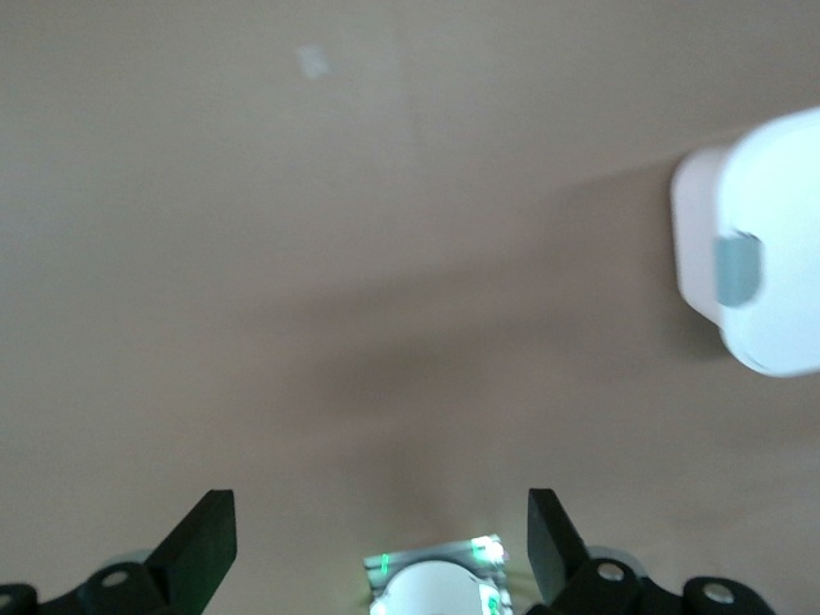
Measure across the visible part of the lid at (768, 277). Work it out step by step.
True size ≈ 23.0 cm
Edges: (768, 123), (768, 373)
Size in the image = 373 − 123 = 250 px
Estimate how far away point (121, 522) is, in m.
0.671
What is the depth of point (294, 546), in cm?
69.6
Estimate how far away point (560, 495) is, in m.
0.674
